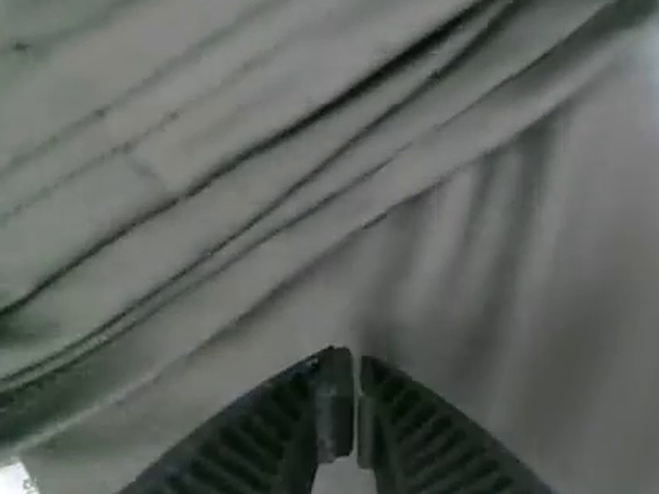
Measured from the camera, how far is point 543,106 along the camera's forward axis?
0.140 meters

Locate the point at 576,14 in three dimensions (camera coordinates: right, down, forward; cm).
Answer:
(4.8, -4.6, 13.6)

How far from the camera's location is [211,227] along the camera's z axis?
0.135 m

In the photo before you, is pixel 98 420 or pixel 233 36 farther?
pixel 98 420

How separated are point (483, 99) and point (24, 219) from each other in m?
0.087

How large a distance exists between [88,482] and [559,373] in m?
0.105

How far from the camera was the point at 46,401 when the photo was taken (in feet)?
0.488

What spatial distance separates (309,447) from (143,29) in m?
0.076

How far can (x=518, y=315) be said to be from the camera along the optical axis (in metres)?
0.151

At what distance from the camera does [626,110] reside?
0.146m

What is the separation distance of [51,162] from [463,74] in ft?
0.251

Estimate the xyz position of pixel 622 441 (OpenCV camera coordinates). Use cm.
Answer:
(6.7, 4.4, 15.6)

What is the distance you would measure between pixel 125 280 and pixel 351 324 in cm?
4.6

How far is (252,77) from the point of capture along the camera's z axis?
126 mm

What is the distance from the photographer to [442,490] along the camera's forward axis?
0.094 metres

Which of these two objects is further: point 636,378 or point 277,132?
point 636,378

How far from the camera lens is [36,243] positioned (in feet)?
0.426

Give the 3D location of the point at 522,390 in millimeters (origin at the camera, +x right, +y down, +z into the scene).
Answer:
(43, 32, 154)

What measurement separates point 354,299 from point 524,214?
1.60 inches

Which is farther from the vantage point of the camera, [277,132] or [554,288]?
[554,288]

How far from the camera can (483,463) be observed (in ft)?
0.324
